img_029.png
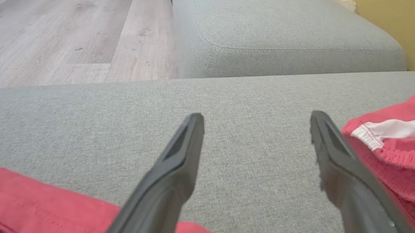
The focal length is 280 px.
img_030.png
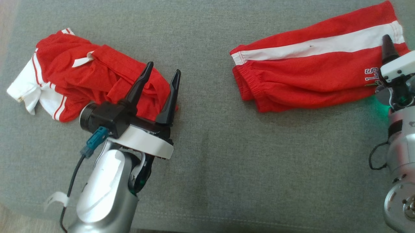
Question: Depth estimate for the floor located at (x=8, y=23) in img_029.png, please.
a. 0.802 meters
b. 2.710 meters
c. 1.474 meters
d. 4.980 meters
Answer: c

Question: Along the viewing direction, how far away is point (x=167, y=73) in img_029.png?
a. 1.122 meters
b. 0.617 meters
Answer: a

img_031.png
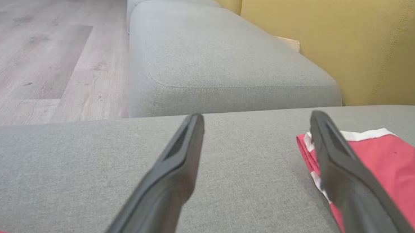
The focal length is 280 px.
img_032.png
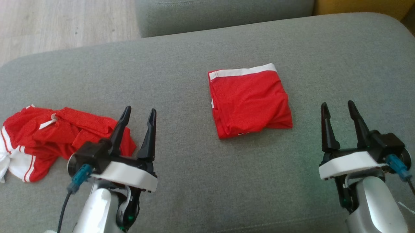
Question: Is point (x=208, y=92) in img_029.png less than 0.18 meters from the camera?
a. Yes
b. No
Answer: b

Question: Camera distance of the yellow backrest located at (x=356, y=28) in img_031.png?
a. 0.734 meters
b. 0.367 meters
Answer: a

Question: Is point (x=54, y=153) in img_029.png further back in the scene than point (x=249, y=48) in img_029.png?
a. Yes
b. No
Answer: b

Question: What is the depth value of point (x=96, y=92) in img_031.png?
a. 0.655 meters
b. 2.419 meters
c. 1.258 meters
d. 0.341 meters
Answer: c

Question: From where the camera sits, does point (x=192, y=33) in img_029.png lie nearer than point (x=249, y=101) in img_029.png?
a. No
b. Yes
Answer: a

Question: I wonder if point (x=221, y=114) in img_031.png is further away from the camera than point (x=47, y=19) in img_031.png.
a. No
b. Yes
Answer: a

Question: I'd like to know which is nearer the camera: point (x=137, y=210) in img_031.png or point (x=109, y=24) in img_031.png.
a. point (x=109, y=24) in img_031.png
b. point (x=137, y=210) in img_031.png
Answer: b

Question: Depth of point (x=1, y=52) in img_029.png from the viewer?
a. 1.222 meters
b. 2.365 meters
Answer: a

